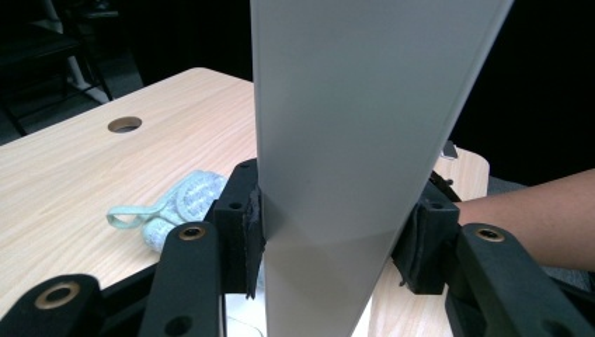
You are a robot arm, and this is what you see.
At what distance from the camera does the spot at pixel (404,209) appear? 0.077 meters.
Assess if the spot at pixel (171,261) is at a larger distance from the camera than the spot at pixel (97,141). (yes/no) No.
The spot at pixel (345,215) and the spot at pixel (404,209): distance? 0.015 meters.
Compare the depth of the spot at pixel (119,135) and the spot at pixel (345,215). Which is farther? The spot at pixel (119,135).
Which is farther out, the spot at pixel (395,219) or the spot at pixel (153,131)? The spot at pixel (153,131).
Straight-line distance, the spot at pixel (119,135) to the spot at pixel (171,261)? 0.465 meters.
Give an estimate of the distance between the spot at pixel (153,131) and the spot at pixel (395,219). 0.466 meters.
